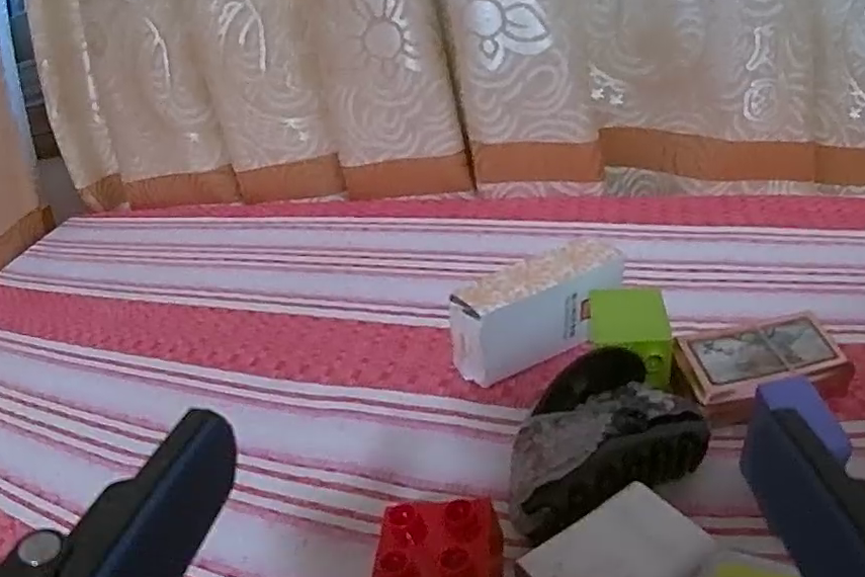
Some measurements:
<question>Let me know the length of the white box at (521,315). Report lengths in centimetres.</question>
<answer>8.2 centimetres.</answer>
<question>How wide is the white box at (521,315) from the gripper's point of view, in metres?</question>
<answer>0.044 metres.</answer>
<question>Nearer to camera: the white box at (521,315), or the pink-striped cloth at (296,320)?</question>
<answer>The white box.</answer>
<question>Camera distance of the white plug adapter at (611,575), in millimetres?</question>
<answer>150 millimetres.</answer>
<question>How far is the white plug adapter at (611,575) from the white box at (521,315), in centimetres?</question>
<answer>11.9 centimetres.</answer>
